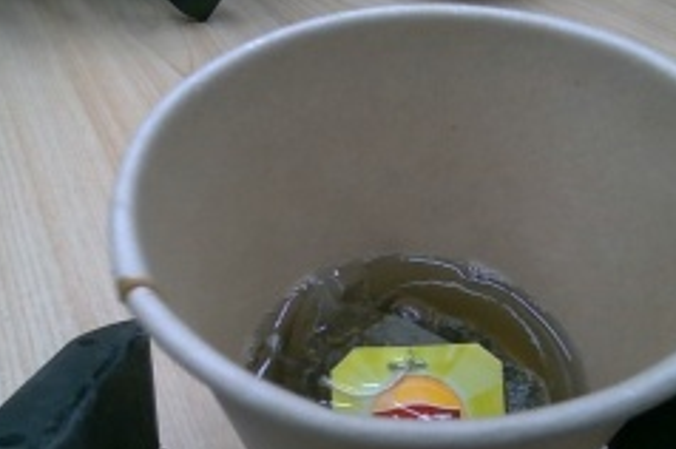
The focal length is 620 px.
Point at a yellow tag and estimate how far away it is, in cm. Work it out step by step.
Pixel: (427, 382)
Endpoints: (330, 382), (501, 382)
Size in pixels = 501 - 330 = 171 px
Physical size ≈ 2.5 cm
Depth = focal length · physical size / size in pixels = 620 · 2.5 / 171 = 9.1 cm
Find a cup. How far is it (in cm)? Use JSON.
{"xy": [464, 132], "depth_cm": 10.2}
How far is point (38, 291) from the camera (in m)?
0.17
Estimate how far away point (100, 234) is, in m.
0.18
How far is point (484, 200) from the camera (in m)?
0.11
